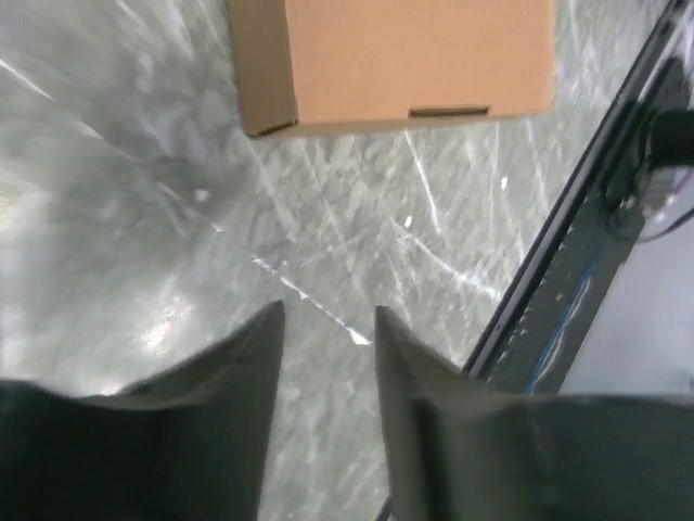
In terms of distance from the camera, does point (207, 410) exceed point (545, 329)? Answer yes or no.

No

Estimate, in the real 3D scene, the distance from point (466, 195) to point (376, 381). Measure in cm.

15.6 centimetres

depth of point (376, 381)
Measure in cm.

30.7 centimetres

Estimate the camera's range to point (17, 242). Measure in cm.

18.0 centimetres

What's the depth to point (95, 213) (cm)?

19.4 centimetres

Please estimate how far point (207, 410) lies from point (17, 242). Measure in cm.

16.7 centimetres

